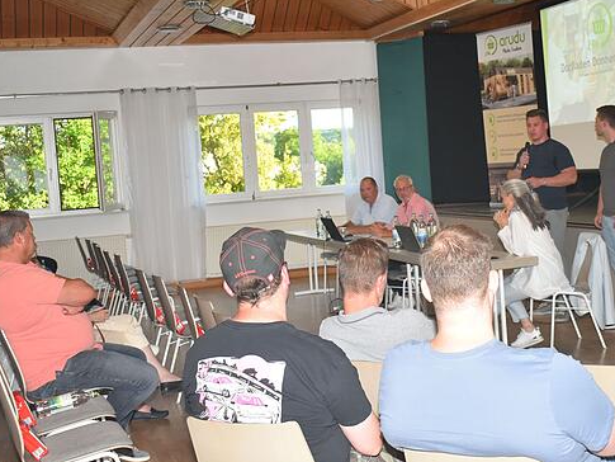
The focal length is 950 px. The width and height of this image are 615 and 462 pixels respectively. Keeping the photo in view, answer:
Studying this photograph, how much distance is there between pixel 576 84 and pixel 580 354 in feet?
12.1

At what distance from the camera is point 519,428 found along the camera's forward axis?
2118mm

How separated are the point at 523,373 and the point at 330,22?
10.7 m

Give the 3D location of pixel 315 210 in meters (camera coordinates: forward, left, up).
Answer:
(12.66, -0.10, 0.28)

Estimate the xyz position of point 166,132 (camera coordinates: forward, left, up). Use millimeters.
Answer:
(11924, 1739, 1219)

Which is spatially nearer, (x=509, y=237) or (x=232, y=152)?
(x=509, y=237)

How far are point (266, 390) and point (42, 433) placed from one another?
5.46 ft

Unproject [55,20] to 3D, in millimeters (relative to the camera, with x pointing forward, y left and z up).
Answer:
(11552, 3004, 2507)

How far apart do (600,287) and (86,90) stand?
7.12m

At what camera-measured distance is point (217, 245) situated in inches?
482

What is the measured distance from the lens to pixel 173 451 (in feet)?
16.9

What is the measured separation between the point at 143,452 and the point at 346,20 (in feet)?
27.5

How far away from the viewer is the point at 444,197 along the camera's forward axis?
1179cm

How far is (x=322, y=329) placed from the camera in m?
3.60

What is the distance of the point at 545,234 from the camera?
637cm

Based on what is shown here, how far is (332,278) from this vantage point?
39.2 ft

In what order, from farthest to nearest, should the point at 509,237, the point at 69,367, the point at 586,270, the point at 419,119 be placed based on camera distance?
the point at 419,119 → the point at 586,270 → the point at 509,237 → the point at 69,367

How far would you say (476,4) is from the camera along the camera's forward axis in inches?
377

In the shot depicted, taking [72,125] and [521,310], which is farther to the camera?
[72,125]

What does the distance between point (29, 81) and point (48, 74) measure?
240 mm

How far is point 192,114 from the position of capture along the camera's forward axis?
12026mm

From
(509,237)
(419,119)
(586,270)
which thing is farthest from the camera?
(419,119)

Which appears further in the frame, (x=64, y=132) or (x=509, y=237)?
(x=64, y=132)
